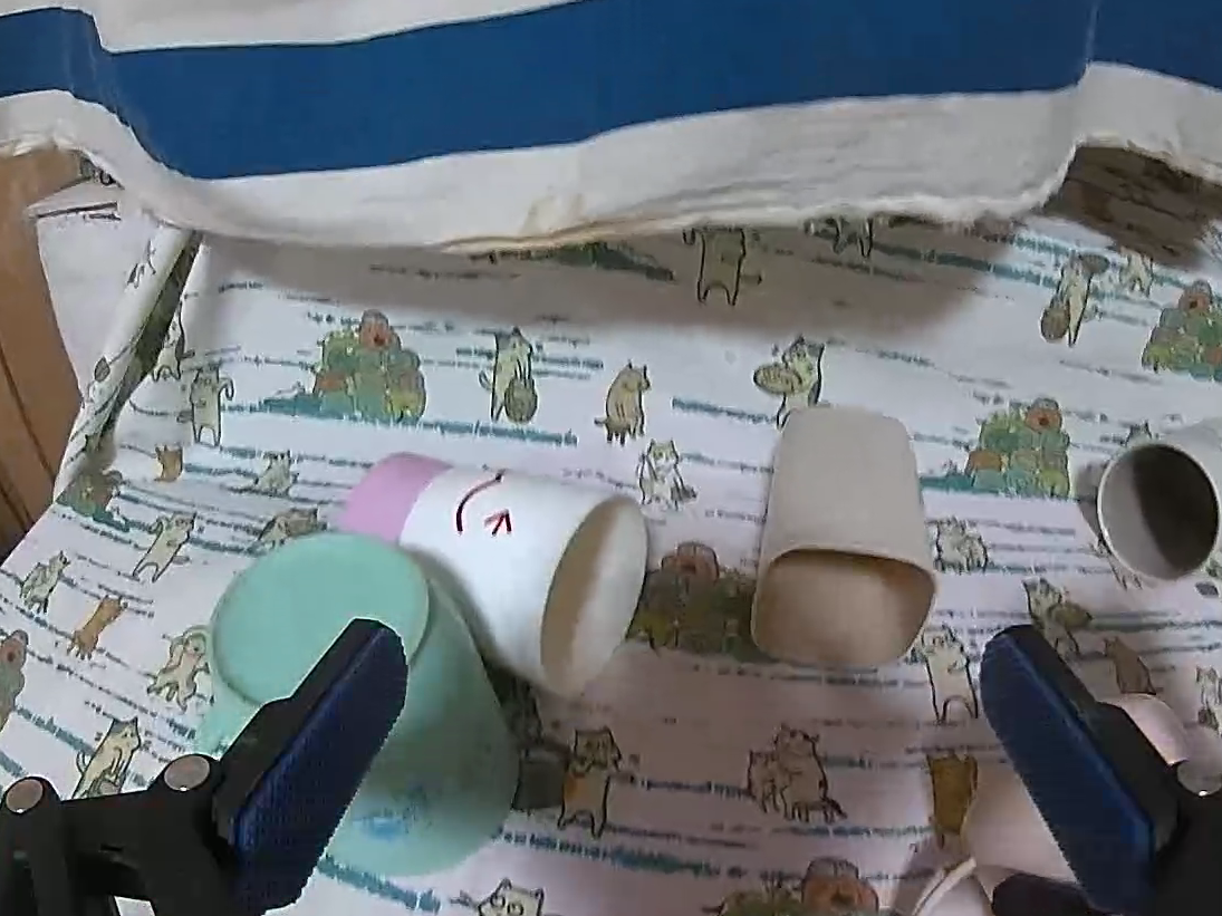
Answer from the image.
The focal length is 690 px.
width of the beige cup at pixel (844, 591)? Roughly 0.064m.
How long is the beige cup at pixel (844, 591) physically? around 0.117m
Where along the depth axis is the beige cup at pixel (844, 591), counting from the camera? It's 0.304m away.
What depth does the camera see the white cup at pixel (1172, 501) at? The white cup at pixel (1172, 501) sits about 0.355m away.
